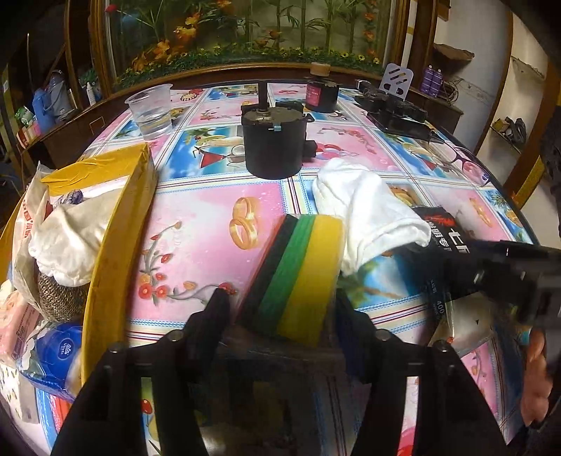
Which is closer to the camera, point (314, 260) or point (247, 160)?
point (314, 260)

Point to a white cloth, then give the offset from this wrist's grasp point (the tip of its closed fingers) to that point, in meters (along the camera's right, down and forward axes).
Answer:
(364, 210), offset (0.060, -0.052, 0.012)

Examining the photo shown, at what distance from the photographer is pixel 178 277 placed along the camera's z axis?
13.5cm

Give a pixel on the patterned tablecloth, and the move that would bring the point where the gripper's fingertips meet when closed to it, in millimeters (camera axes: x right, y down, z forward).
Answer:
[196, 217], offset (-69, -50, 39)

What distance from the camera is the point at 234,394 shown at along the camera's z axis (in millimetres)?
92

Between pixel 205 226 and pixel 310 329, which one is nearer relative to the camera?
pixel 310 329

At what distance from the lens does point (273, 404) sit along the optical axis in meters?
0.089

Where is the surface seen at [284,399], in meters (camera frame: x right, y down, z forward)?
(0.003, 0.087, 0.091)

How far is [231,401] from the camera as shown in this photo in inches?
3.51

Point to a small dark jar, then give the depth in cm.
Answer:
[321, 91], 30.2 cm

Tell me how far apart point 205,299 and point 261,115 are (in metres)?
0.154

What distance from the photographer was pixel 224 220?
0.552 feet

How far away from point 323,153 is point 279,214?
0.113 metres

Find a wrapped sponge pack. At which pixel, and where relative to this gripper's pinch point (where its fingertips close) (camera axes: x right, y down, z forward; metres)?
[298,273], offset (0.011, -0.014, -0.015)

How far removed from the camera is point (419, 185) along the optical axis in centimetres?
21.5

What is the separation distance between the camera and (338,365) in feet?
0.339

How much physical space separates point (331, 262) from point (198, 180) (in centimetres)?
15.5

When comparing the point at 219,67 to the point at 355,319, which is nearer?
the point at 355,319

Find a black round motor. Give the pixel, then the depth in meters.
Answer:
(274, 139), 0.167 meters

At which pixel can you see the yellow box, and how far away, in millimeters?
[115, 238], 111 millimeters

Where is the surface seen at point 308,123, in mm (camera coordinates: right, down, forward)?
(44, -171, 294)

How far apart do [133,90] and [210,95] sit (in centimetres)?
96.7

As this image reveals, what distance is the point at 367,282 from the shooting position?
0.138 meters
